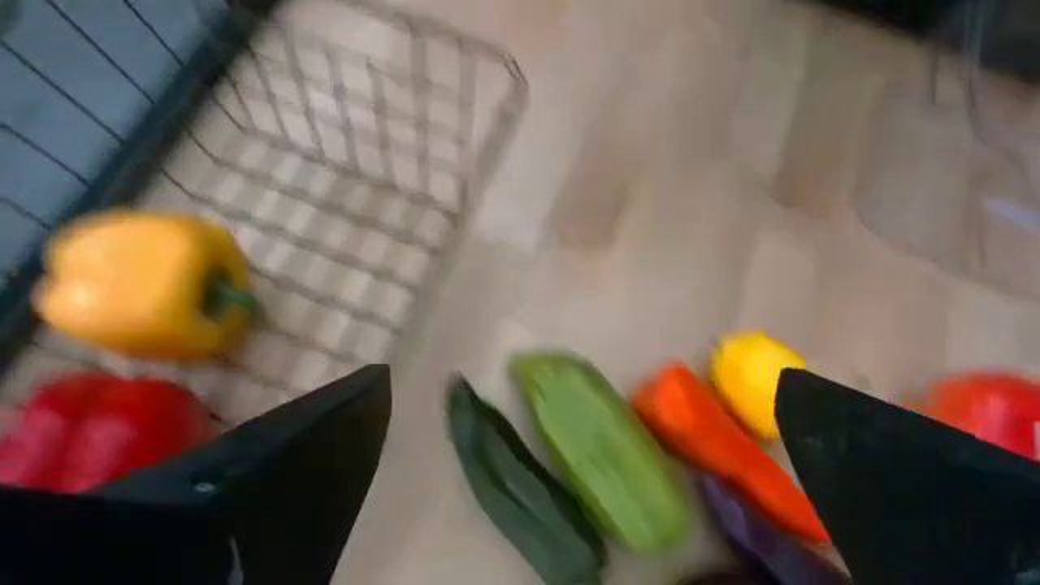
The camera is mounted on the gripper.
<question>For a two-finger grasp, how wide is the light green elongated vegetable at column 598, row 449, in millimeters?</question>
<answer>About 49 millimeters.</answer>
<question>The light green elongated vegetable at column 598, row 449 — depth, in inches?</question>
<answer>About 10.9 inches.</answer>
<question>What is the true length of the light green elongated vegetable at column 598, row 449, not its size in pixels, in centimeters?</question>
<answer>About 12.6 centimeters.</answer>
